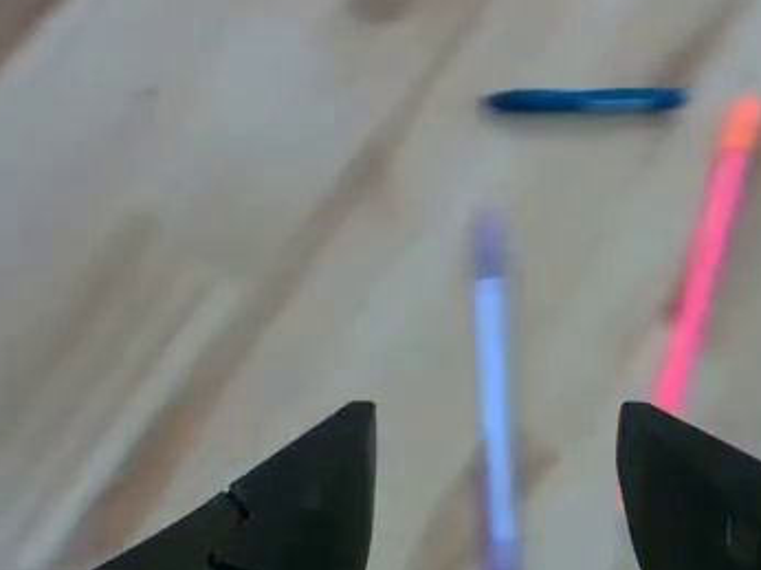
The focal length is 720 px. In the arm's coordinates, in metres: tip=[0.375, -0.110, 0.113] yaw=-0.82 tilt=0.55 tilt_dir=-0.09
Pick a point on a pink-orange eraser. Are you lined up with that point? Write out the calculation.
Pink-orange eraser: pixel (744, 117)
Where the gripper would land: (312, 377)
Offset right in the image: about 0.182 m
Offset up in the image: about 0.103 m
Image right, in the arm's axes = (cos(yaw), sin(yaw)) = (cos(-0.82), sin(-0.82)) = (0.682, -0.731)
Image up, in the arm's axes = (-sin(yaw), cos(yaw)) = (0.731, 0.682)
Move = offset right * image right + offset up * image up = 0.182 * (0.682, -0.731) + 0.103 * (0.731, 0.682) = (0.199, -0.063) m
Goal = tip + move = (0.375, -0.110) + (0.199, -0.063) = (0.574, -0.173) m
Length of the move = sqrt(0.199^2 + (-0.063)^2) = 0.209 m
Lined up (within 0.02 m)? 0.209 >= 0.02, so no
